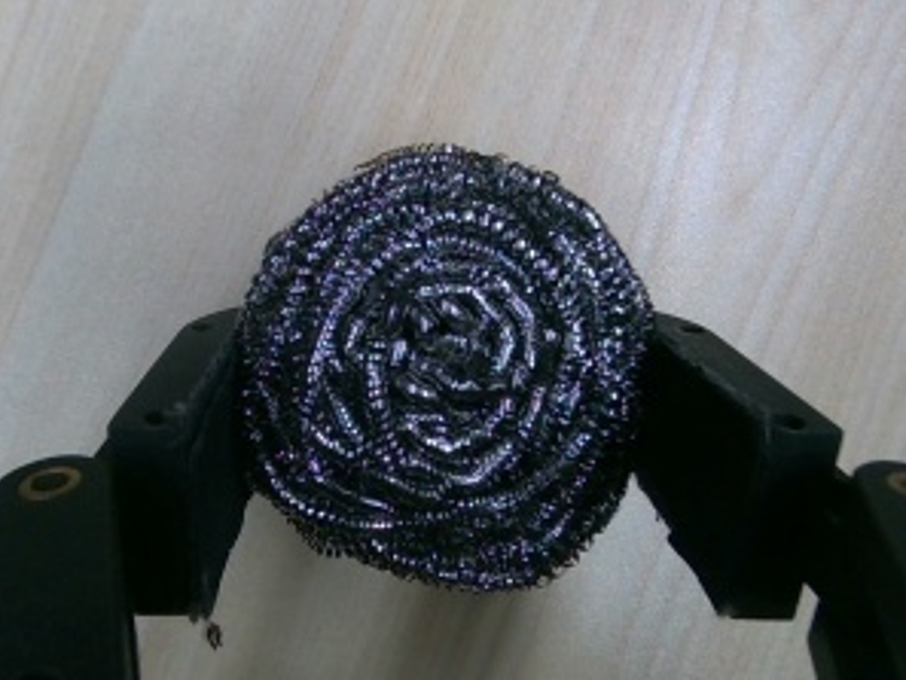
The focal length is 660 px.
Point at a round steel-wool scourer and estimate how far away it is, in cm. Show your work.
Pixel: (446, 324)
Edges: (408, 574), (470, 154)
Size in the image = sqrt((470 - 408)^2 + (574 - 154)^2) = 425 px
Physical size: about 5.4 cm
Depth = focal length * physical size / size in the image = 660 * 5.4 / 425 = 8.4 cm
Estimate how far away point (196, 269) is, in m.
0.12
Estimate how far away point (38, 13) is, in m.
0.13
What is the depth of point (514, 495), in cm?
8.4
